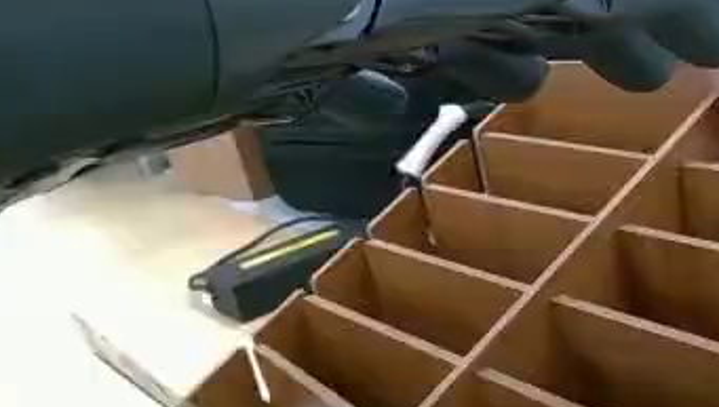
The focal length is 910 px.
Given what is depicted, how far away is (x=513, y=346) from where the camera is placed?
0.644 ft

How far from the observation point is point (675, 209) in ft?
0.69

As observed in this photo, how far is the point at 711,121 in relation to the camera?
0.696 ft

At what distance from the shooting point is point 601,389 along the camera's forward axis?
7.47 inches

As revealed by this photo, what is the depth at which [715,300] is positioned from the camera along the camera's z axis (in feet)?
0.59

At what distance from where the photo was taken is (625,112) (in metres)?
0.26

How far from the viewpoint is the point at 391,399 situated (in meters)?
0.24

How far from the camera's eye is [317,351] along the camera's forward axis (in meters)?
0.29
